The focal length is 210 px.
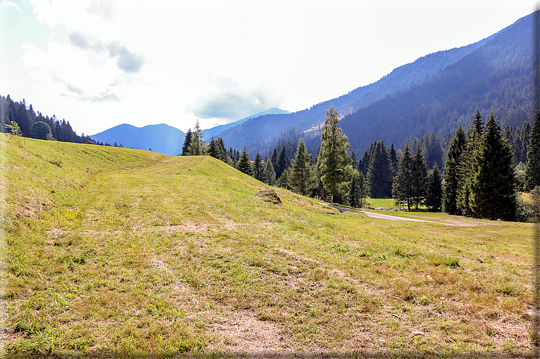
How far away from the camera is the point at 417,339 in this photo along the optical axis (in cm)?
411

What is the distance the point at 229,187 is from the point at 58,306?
67.6 ft

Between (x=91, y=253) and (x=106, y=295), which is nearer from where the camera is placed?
(x=106, y=295)

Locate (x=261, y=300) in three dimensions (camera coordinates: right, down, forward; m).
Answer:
(-0.21, 2.96, 5.27)

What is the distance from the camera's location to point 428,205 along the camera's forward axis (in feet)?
188

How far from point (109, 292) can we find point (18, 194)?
26.1ft

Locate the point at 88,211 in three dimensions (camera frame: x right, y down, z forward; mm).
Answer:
(-9034, 1600, 10656)

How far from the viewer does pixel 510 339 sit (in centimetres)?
399

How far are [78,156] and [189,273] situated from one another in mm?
35519

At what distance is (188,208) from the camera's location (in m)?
14.0

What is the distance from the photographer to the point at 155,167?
121 ft

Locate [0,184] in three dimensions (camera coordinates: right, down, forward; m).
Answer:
(-11.04, 0.21, 8.78)

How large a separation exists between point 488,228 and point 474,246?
10.3m

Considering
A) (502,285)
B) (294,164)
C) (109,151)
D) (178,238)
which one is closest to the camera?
(502,285)

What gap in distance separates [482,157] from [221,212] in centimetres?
3557

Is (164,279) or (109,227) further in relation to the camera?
(109,227)

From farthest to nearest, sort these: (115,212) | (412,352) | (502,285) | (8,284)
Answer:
(115,212) > (502,285) > (8,284) > (412,352)

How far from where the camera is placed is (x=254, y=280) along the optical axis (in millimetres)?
6105

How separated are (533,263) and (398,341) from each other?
25.9 feet

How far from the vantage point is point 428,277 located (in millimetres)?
6473

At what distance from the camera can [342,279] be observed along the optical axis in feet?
20.8

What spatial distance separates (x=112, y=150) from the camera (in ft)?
134

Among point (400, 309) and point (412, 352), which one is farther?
point (400, 309)
